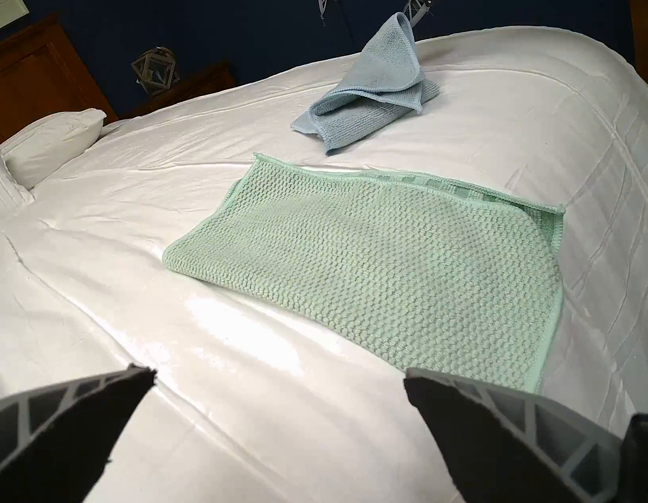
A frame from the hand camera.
Which is nearer to us in this shot, the surface at (294, 223) or the surface at (407, 133)? -> the surface at (294, 223)
Taking 600 mm as the threshold, is the surface at (170, 307) beyond it from the camera? Yes or no? -> no
How far away from the viewer does the surface at (508, 119) sit? (Unit: mm) -> 335 mm
Based on this photo, what's the distance between the surface at (407, 133) and the surface at (170, 307)? (Unit: mm) -> 255 mm
